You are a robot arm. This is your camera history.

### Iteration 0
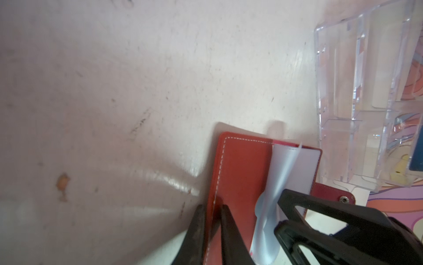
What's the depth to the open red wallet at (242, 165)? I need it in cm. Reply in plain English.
The picture puts the open red wallet at (242, 165) at a depth of 10.2 cm.


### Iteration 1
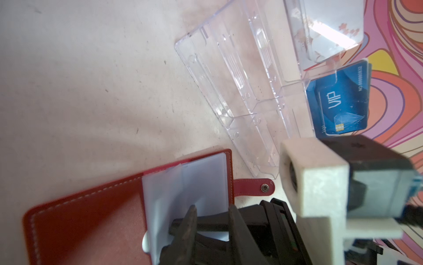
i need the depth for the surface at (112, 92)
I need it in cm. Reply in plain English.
From the viewpoint of this photo, the surface at (112, 92) is 9.8 cm away.


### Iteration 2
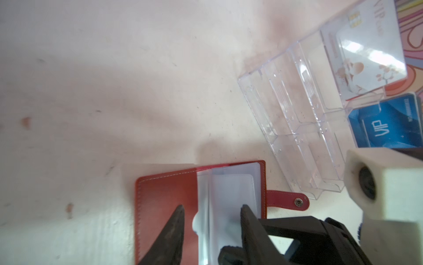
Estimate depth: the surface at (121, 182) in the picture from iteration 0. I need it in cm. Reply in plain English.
From the lens, the surface at (121, 182) in the picture from iteration 0 is about 6.7 cm away.

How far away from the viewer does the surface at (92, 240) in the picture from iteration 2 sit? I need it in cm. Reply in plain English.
The z-distance from the camera to the surface at (92, 240) in the picture from iteration 2 is 11.4 cm.

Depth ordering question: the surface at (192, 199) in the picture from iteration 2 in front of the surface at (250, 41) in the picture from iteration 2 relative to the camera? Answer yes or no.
yes

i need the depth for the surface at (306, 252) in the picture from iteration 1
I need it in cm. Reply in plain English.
From the lens, the surface at (306, 252) in the picture from iteration 1 is about 10.0 cm away.

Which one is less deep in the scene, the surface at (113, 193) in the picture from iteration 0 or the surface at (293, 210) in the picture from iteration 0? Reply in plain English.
Checking the surface at (113, 193) in the picture from iteration 0 against the surface at (293, 210) in the picture from iteration 0, the one with less depth is the surface at (113, 193) in the picture from iteration 0.

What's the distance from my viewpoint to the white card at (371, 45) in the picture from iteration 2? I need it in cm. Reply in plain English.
The depth of the white card at (371, 45) in the picture from iteration 2 is 15.3 cm.

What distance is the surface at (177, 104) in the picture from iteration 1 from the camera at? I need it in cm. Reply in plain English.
In camera coordinates, the surface at (177, 104) in the picture from iteration 1 has a depth of 13.1 cm.

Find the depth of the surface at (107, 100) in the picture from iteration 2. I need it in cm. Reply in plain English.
In camera coordinates, the surface at (107, 100) in the picture from iteration 2 has a depth of 12.0 cm.

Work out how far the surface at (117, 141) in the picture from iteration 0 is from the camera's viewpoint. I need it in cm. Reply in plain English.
The z-distance from the camera to the surface at (117, 141) in the picture from iteration 0 is 6.3 cm.

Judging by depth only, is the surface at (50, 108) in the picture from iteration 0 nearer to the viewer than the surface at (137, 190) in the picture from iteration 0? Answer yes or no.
yes

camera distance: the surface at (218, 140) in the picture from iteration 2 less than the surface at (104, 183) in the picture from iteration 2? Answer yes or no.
no

